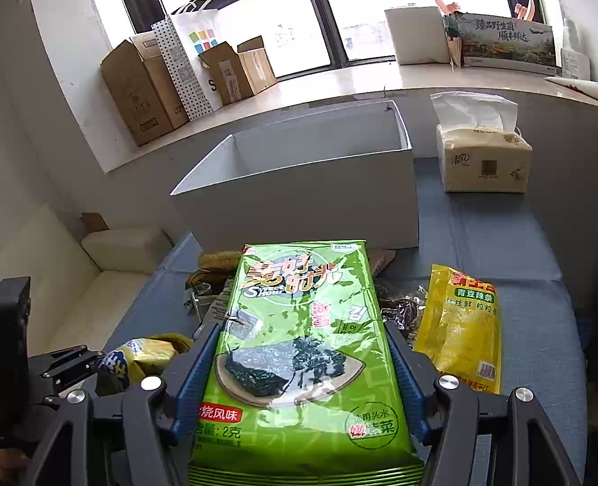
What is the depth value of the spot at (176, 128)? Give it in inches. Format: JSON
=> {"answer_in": 32.1}
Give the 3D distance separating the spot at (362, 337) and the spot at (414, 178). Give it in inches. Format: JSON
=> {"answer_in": 7.7}
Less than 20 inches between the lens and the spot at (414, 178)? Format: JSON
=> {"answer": true}
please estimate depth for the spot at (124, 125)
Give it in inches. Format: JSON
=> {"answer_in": 33.0}
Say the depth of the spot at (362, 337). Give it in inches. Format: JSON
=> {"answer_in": 4.1}
